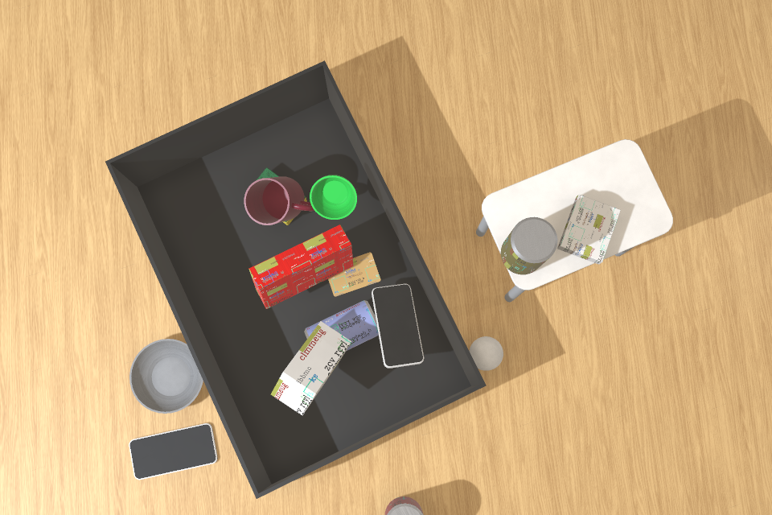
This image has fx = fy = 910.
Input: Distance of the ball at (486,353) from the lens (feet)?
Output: The ball at (486,353) sits about 5.1 ft away.
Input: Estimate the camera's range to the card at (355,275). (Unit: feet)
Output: Approximately 5.2 ft.
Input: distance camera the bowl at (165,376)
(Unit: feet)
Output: Depth: 5.3 ft.
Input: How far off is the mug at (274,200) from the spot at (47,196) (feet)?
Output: Best guess: 1.4 ft.
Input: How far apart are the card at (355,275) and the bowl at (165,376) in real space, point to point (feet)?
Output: ~1.3 ft
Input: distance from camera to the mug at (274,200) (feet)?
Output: 5.3 ft.
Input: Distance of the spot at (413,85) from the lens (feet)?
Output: The camera is 5.6 ft from the spot at (413,85).
